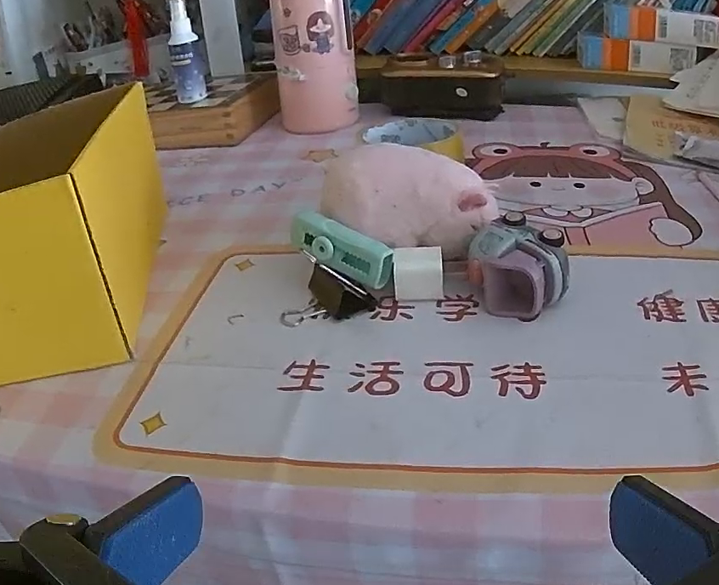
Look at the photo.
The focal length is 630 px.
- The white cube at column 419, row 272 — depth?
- 14.4 in
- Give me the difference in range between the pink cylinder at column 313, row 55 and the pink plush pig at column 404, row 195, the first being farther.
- 9.7 in
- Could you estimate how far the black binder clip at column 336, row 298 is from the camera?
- 14.4 in
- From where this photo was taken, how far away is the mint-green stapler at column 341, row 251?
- 14.6 in
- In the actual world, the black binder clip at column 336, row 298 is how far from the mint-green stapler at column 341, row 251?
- 1.1 in
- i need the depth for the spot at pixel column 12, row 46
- 34.6 in
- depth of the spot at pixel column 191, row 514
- 4.6 in
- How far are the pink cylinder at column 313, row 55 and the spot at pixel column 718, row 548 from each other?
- 24.4 in
